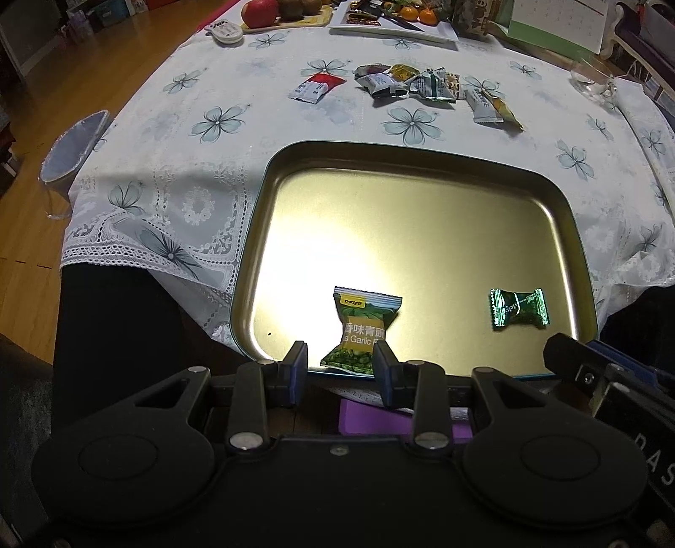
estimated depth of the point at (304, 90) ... 0.38 m
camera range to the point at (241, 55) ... 0.44 m
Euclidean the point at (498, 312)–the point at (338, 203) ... 0.17 m
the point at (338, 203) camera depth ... 0.29 m
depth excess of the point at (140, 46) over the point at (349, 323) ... 1.02 m
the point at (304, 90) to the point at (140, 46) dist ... 1.87 m
